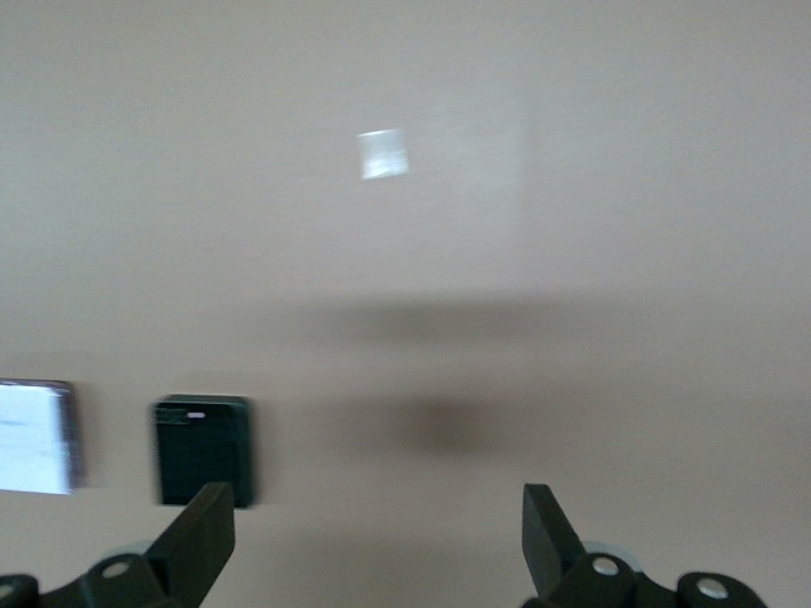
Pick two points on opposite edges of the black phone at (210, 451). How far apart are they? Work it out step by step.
Actual size: about 7.5 cm
Edges: (155, 451), (256, 451)
Apparent size = 256 - 155 = 101 px
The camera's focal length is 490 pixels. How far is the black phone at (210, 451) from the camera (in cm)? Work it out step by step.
Distance = focal length * actual size / apparent size = 490 * 7.5 / 101 = 36.4 cm
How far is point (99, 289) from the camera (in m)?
0.360
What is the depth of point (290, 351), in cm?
35.4
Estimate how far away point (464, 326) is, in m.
0.340
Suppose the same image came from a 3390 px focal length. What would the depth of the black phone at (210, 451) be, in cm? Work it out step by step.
Distance = focal length * actual size / apparent size = 3390 * 7.5 / 101 = 251.7 cm
